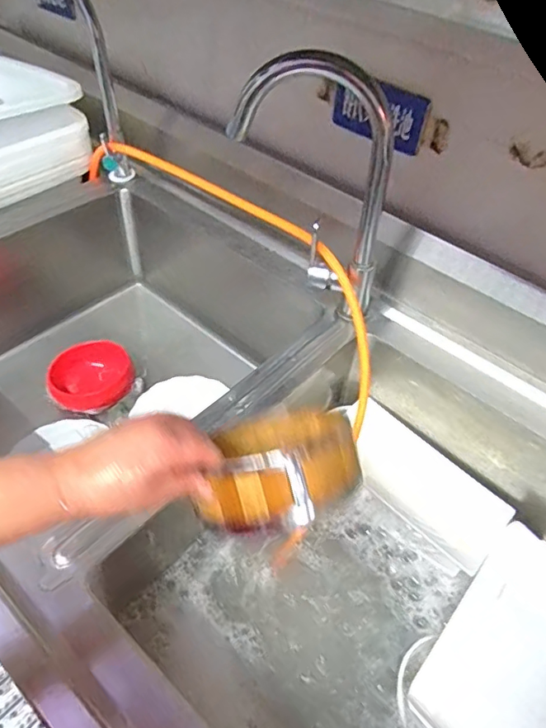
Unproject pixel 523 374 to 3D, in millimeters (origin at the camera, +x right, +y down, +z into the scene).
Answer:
(354, 15, 739)

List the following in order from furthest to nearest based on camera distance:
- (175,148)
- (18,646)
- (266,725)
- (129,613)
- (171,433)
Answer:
(175,148) → (129,613) → (266,725) → (18,646) → (171,433)

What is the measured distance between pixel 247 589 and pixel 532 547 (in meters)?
0.411

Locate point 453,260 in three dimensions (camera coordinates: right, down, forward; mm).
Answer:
(254, -146, 735)

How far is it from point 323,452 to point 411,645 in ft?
1.252

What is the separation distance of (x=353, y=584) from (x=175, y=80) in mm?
1024

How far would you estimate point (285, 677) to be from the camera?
2.083 feet

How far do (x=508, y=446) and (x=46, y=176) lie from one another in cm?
92.4

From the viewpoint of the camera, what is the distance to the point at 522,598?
71.0 cm

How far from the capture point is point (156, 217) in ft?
3.489

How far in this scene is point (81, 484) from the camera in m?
0.380

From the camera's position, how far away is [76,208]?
3.313 ft

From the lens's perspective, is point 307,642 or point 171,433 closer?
point 171,433

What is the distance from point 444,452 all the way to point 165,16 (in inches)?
37.71

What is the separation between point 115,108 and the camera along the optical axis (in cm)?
100.2

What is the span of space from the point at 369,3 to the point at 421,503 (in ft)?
2.227

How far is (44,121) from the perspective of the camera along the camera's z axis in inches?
36.80

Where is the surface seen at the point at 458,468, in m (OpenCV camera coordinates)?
(0.291, 0.164, 0.819)

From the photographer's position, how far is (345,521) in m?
0.775

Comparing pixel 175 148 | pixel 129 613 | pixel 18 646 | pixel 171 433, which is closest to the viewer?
pixel 171 433

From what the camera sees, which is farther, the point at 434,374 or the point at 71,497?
the point at 434,374

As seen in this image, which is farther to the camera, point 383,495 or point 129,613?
point 383,495

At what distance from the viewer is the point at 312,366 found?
0.730m
